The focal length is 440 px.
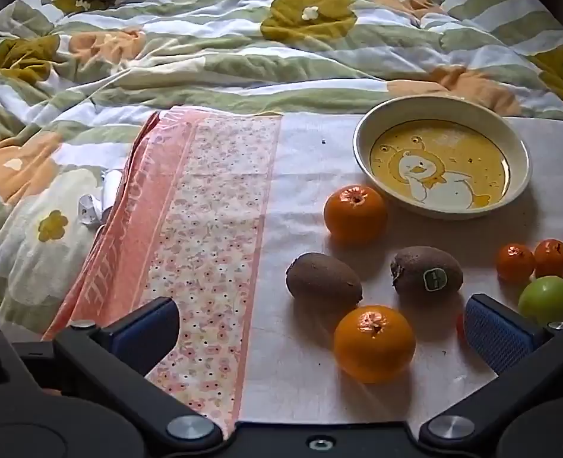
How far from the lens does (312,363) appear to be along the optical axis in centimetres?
35.1

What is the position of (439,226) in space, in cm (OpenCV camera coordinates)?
(15.9, -0.1, 42.6)

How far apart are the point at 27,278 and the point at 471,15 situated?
1297mm

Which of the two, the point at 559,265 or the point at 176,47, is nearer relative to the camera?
the point at 559,265

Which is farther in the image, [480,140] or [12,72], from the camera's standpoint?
[12,72]

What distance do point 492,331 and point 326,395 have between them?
24.0 centimetres

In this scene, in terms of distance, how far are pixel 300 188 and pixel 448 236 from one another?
0.542 ft

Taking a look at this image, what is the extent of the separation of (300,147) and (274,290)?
201 mm

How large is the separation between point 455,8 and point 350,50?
46.5 centimetres

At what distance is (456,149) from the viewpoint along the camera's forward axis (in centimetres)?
48.7

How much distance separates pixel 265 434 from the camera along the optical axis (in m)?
0.06

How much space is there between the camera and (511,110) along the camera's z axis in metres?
0.81

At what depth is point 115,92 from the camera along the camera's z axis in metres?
1.00

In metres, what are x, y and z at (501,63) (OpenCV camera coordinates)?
(0.502, -0.379, 0.877)

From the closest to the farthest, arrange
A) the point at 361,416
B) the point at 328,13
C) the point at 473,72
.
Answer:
the point at 361,416 < the point at 473,72 < the point at 328,13

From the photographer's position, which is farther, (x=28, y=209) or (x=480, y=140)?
(x=28, y=209)

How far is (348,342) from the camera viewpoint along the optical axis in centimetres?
31.6

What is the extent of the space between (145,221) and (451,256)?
320mm

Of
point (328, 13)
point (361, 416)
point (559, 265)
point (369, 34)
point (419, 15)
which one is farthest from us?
point (419, 15)

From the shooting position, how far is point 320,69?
0.95 metres

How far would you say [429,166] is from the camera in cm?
47.3

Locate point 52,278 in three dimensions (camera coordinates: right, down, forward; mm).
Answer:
(-399, 91, 695)

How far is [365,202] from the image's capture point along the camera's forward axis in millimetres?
400
